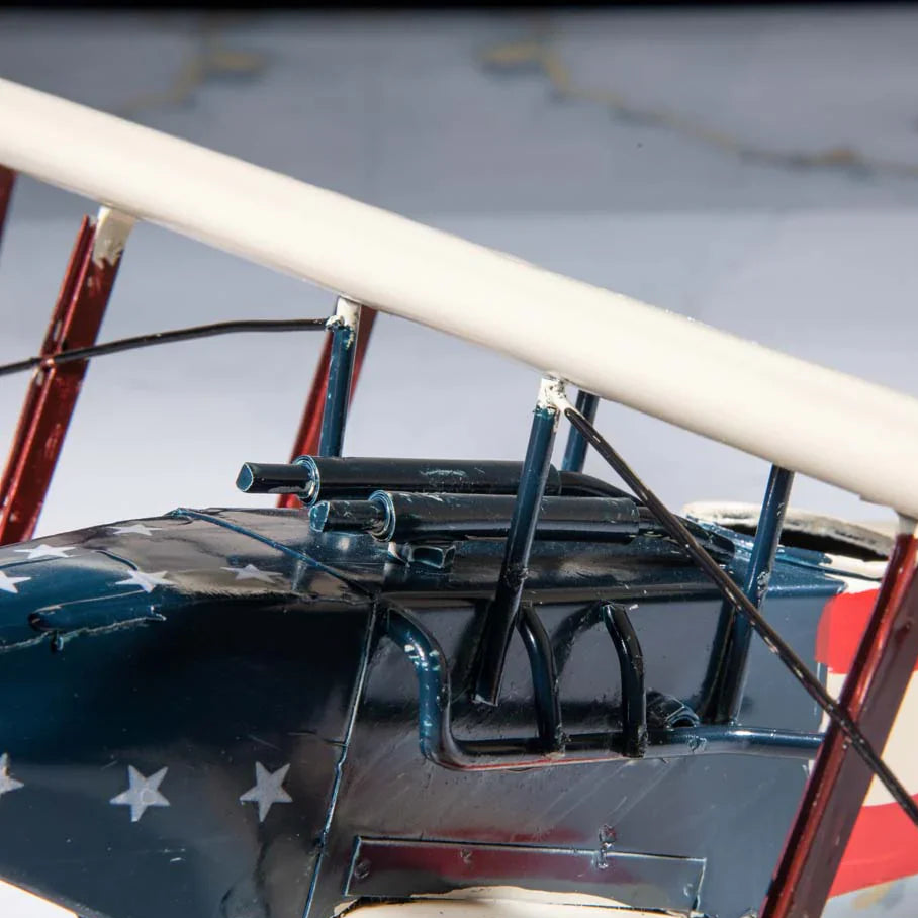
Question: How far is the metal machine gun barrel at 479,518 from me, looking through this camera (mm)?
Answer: Its depth is about 307mm.

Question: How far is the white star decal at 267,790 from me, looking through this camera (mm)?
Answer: Its depth is about 295mm.

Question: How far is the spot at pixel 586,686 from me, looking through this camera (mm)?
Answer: Its depth is about 320mm.

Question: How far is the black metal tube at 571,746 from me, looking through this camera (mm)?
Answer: Its depth is about 306mm.

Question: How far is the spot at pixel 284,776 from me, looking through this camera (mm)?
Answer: Its depth is about 296mm.

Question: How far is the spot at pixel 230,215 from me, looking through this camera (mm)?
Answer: Its depth is about 326mm.

